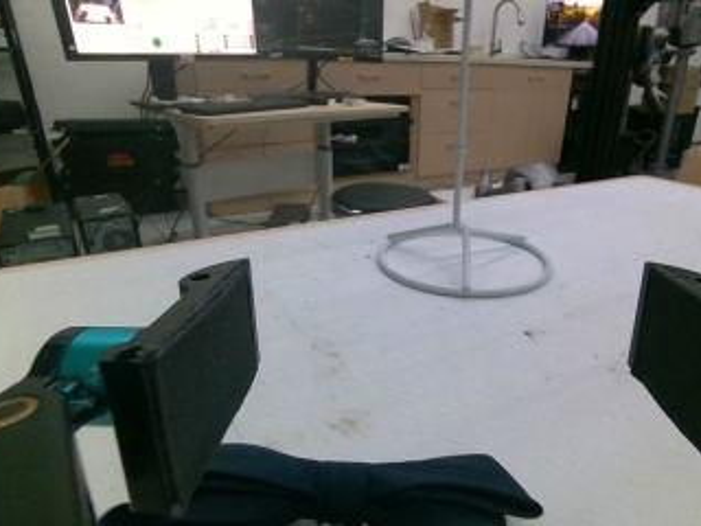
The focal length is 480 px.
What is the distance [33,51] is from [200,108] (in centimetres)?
181.4

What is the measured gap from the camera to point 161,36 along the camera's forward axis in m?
1.551

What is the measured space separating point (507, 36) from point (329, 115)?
2459mm

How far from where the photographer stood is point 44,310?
317 mm

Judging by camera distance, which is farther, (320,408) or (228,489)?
(320,408)

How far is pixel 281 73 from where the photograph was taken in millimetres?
2528

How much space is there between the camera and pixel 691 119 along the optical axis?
341.9cm

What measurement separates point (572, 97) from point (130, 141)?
9.849 ft

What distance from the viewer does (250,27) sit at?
1.724 m

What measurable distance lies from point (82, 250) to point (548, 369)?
1.593m

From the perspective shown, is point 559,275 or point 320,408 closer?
point 320,408

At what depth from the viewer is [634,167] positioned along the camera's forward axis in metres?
3.379

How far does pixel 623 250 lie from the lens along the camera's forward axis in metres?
0.394

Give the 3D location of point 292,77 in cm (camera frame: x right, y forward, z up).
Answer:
(-30.0, 255.8, 98.1)

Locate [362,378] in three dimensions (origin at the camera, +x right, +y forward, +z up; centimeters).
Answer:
(0.7, 24.1, -5.8)

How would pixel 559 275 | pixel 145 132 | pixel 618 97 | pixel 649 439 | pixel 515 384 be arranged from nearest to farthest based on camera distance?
pixel 649 439 → pixel 515 384 → pixel 559 275 → pixel 618 97 → pixel 145 132

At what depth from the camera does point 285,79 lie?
100.34 inches
